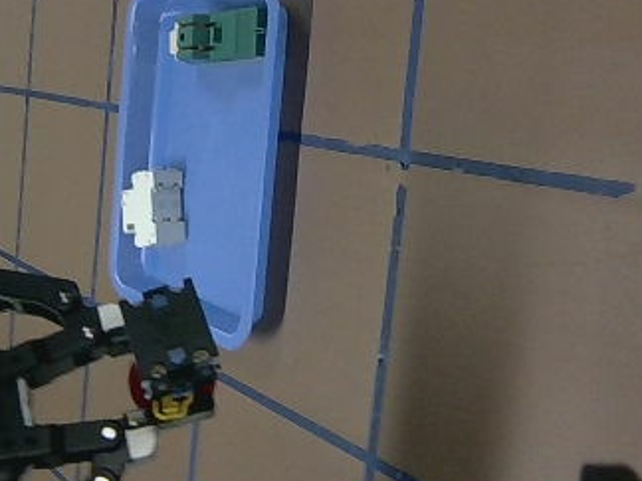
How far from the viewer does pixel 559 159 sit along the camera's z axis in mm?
598

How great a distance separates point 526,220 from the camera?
61.9 centimetres

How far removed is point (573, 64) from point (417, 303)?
21.0cm

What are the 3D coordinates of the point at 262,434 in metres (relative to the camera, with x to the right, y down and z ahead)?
(-0.053, 0.174, 0.846)

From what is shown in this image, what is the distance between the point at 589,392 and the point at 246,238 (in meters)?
0.36

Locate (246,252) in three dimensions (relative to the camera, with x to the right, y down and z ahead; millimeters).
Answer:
(-68, 11, 848)

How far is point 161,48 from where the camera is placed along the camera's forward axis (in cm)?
95.3

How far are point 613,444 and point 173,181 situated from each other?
1.648ft

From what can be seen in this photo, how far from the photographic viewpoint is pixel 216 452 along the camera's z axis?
2.951 ft

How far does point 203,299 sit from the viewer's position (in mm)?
904

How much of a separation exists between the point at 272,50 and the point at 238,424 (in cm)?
34.9

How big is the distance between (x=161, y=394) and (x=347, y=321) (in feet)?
1.29

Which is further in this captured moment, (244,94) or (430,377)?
(244,94)

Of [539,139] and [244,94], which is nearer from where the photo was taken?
[539,139]

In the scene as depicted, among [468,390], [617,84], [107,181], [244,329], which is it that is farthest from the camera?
[107,181]

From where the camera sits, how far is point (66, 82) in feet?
3.70

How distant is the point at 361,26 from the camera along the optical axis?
72.4 cm

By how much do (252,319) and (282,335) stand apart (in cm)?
3.1

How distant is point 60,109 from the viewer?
1144 mm

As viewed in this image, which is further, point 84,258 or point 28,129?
point 28,129

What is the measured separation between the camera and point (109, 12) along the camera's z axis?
1.04 meters

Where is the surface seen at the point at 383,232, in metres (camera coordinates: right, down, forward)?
(0.047, -0.006, 0.719)

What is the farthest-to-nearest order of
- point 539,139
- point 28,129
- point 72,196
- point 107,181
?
1. point 28,129
2. point 72,196
3. point 107,181
4. point 539,139
